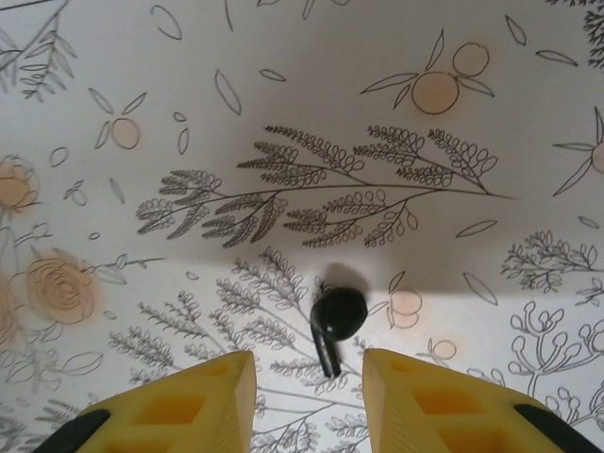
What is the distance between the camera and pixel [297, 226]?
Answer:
11.1 cm.
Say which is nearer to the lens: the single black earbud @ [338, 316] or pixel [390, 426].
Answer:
Pixel [390, 426].
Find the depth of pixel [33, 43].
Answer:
10.8 cm.
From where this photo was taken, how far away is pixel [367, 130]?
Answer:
10.0 cm.
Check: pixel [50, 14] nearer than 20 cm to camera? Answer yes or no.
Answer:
Yes.
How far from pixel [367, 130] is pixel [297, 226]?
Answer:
3.4 cm.
